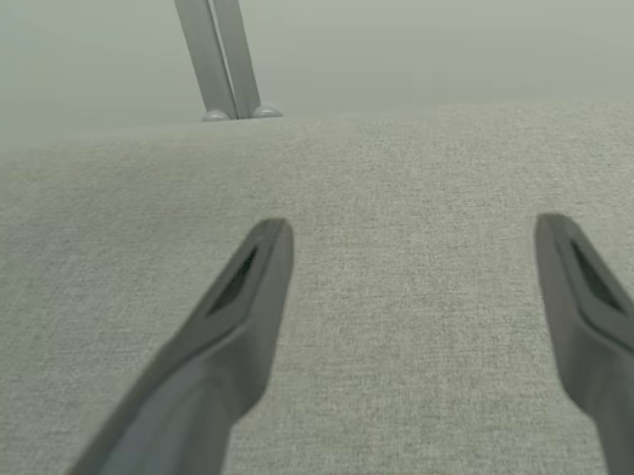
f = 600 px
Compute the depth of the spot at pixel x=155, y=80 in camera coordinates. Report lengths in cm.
79.2

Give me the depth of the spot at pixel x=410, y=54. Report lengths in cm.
73.4

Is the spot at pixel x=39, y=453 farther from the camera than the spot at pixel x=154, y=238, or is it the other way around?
spot at pixel x=154, y=238

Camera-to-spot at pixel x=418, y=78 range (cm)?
75.2

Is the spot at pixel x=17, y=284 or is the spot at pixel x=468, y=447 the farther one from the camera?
spot at pixel x=17, y=284

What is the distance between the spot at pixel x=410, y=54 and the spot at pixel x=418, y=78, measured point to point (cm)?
3.4

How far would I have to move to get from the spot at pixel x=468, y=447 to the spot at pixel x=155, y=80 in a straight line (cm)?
69.6

